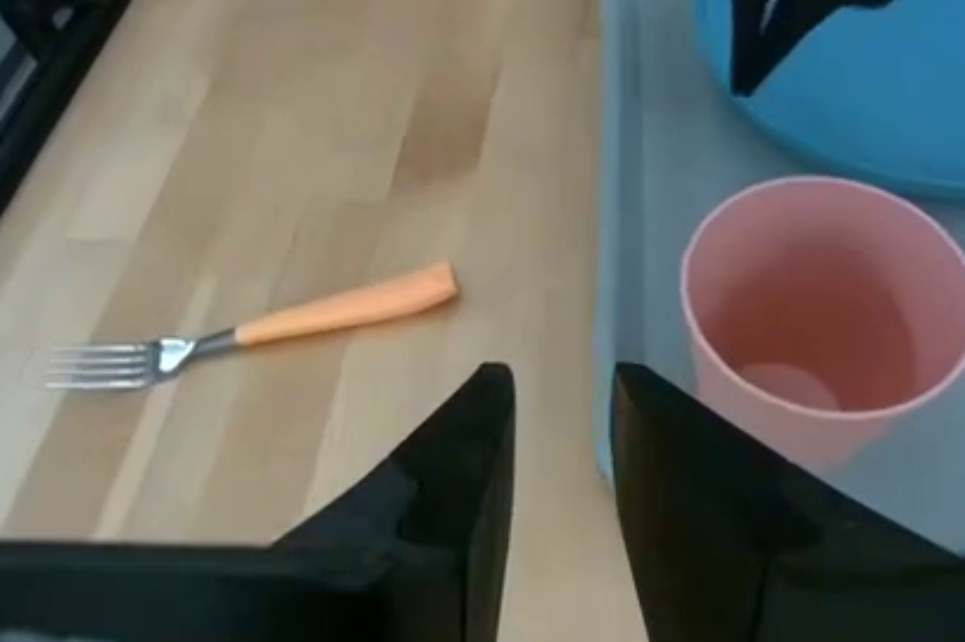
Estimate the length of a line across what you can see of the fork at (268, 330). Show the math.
True span ~ 22.0 cm
Endpoints: (45, 380), (458, 288)
Span in the image = sqrt((458 - 45)**2 + (380 - 288)**2) = 423 px
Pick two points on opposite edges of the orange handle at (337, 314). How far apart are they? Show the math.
True span ~ 11.2 cm
Endpoints: (240, 343), (454, 280)
Span in the image = sqrt((454 - 240)**2 + (343 - 280)**2) = 223 px
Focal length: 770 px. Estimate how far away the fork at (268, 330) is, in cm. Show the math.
Distance from the camera = focal length * true span / span in the image = 770 * 22.0 / 423 = 40.0 cm
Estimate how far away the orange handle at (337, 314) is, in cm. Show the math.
Distance from the camera = focal length * true span / span in the image = 770 * 11.2 / 223 = 38.7 cm
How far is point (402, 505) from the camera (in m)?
0.065
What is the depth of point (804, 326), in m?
0.289
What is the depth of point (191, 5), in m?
0.578
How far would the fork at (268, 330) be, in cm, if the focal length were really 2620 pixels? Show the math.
Distance from the camera = focal length * true span / span in the image = 2620 * 22.0 / 423 = 136.3 cm
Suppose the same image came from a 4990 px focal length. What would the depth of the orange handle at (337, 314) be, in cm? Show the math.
Distance from the camera = focal length * true span / span in the image = 4990 * 11.2 / 223 = 250.6 cm
